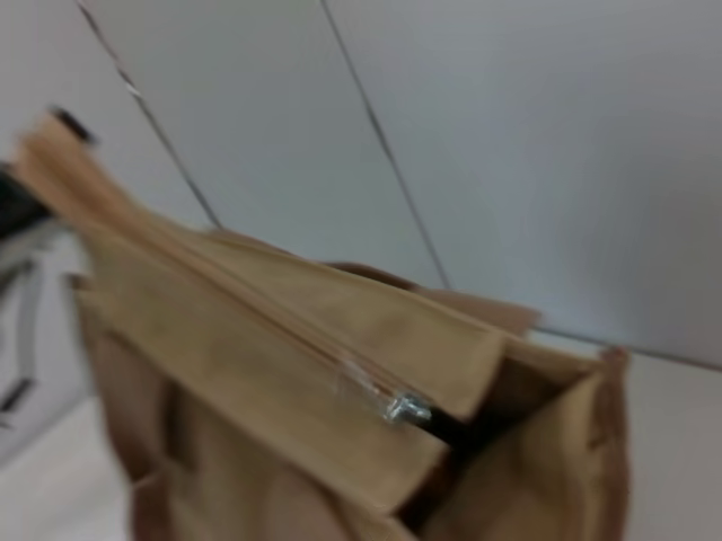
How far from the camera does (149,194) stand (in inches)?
33.80

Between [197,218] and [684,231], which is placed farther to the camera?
[197,218]

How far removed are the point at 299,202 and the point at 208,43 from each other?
180 millimetres

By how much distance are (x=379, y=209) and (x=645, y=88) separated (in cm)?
29.1

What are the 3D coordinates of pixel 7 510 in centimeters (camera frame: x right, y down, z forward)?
(-40.0, 26.4, 76.3)

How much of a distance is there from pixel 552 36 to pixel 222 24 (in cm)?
35.1

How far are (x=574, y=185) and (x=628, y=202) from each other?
0.037m

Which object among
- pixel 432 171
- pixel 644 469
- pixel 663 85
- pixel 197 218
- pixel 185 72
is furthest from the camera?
pixel 197 218

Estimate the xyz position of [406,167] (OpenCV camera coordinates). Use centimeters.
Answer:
(3.1, -8.6, 55.6)

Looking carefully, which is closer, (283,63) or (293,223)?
(283,63)

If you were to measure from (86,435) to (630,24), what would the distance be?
74.8 centimetres

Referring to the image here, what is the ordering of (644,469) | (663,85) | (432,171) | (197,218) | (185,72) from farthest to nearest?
1. (197,218)
2. (185,72)
3. (432,171)
4. (644,469)
5. (663,85)

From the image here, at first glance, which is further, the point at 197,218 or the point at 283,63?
the point at 197,218

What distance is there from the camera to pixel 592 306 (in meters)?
0.518

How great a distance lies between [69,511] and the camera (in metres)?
0.709

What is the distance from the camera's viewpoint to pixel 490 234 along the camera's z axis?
53.6cm

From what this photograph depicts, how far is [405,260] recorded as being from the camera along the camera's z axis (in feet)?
2.152

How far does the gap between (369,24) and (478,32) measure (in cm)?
9.6

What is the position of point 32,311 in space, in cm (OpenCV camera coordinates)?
(-38.5, 4.5, 79.0)

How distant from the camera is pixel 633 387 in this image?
1.675 feet

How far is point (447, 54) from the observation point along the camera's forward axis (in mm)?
453

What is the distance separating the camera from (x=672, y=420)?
0.462m

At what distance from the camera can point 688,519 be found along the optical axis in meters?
0.398
